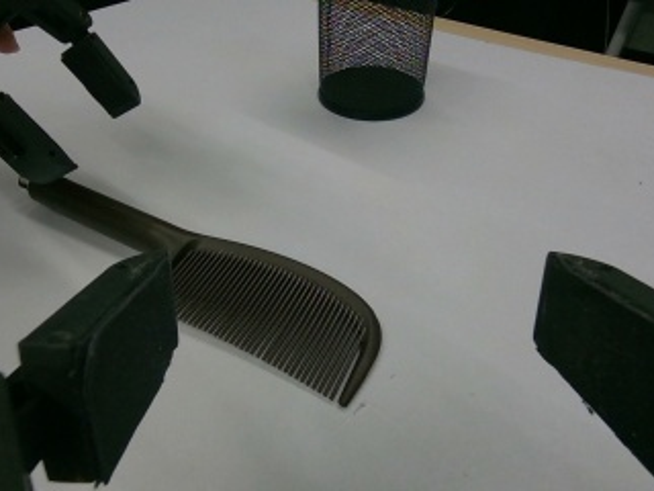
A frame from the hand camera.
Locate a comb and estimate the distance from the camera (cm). (272, 307), 19.6 cm
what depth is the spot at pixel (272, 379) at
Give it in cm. around 17.8 cm
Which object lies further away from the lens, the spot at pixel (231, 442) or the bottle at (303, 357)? not found
